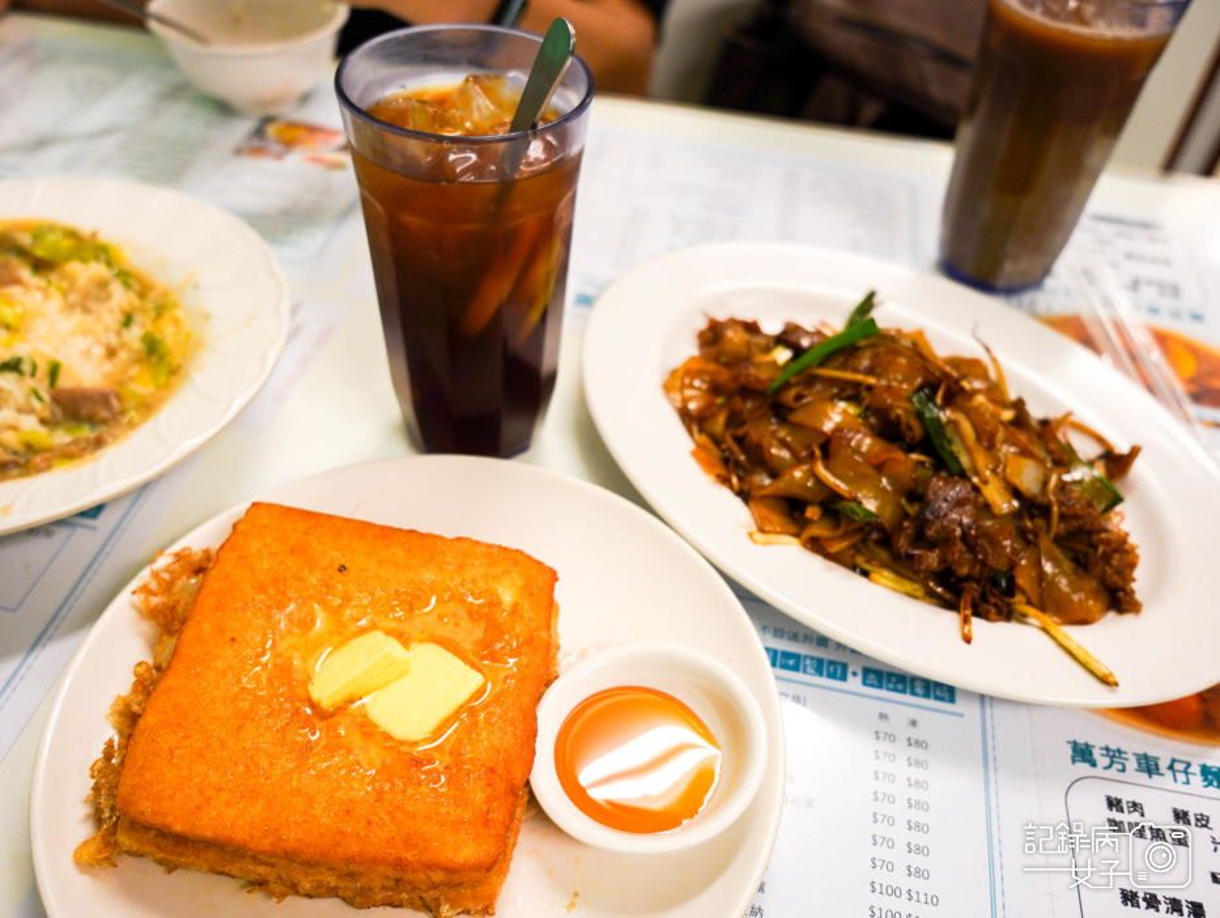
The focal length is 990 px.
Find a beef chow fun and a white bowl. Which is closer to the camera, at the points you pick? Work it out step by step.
Beef chow fun: at (912, 470), depth ≈ 36.2 cm
White bowl: at (697, 696), depth ≈ 30.5 cm
Comparison: 30.5 < 36.2
Answer: white bowl
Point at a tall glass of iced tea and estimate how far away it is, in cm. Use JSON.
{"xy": [464, 226], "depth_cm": 31.0}
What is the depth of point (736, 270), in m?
0.460
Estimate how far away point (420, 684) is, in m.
0.283
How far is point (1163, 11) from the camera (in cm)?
39.9
